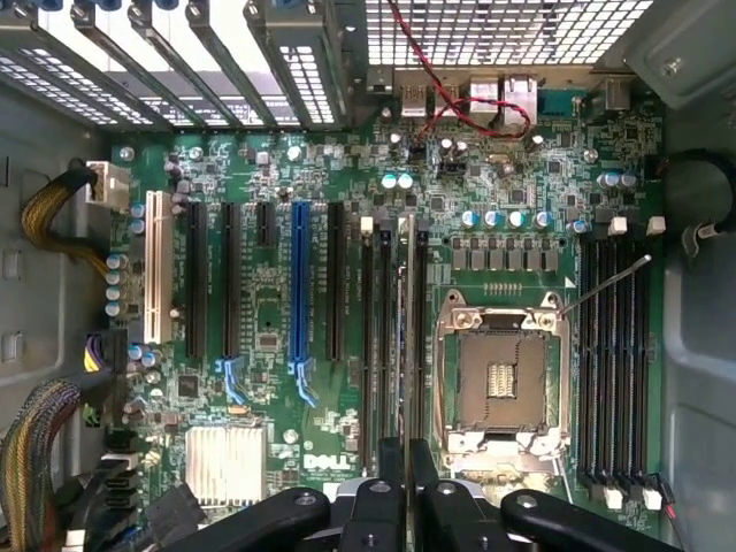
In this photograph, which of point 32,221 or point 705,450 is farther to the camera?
point 705,450

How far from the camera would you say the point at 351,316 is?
264mm

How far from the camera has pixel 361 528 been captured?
0.083 metres

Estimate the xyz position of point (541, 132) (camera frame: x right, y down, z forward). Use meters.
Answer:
(0.101, -0.086, 0.261)

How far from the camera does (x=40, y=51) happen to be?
17.5 centimetres

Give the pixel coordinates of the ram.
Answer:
(405, 323)

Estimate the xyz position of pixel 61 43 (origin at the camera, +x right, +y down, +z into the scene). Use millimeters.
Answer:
(-116, -90, 170)

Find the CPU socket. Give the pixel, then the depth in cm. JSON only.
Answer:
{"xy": [503, 374], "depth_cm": 26.0}

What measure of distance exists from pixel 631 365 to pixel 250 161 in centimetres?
25.1

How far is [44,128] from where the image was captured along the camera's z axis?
22.7 cm

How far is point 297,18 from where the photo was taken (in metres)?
0.155

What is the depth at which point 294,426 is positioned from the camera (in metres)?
0.266

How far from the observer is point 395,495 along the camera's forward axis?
0.323ft

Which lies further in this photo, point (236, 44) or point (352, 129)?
point (352, 129)

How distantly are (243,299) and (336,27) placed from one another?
15.6cm

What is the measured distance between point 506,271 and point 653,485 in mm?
141

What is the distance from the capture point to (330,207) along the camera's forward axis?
257 millimetres

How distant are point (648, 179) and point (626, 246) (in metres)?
0.042
